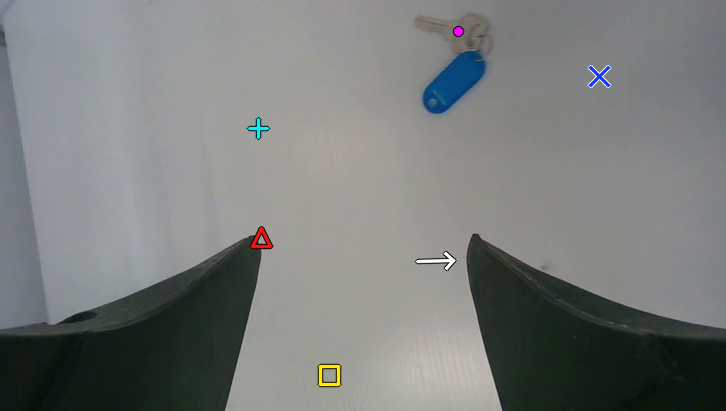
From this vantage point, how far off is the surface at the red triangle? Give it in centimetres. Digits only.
35.8
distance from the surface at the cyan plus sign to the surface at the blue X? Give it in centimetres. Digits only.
27.5
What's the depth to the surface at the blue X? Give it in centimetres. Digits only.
20.9
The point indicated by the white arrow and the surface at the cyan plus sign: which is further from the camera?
surface at the cyan plus sign
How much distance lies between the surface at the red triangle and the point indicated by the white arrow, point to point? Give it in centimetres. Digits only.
19.0
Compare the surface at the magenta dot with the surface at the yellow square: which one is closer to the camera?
surface at the magenta dot
